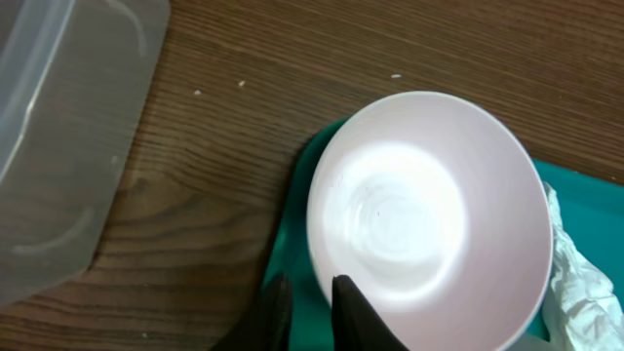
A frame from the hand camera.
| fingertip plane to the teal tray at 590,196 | 11 centimetres |
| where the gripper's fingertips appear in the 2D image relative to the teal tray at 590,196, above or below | below |
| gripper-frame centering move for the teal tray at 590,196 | 18 centimetres to the right, 3 centimetres down |
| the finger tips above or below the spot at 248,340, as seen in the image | above |
